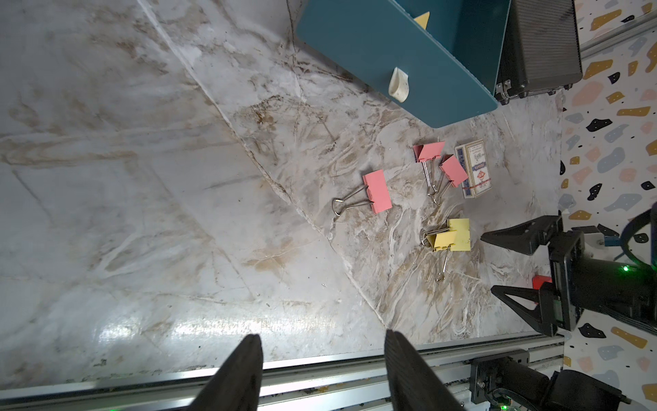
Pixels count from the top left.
The gap between the jaw tips and the pink binder clip at (375, 186) is about 23.2 centimetres.
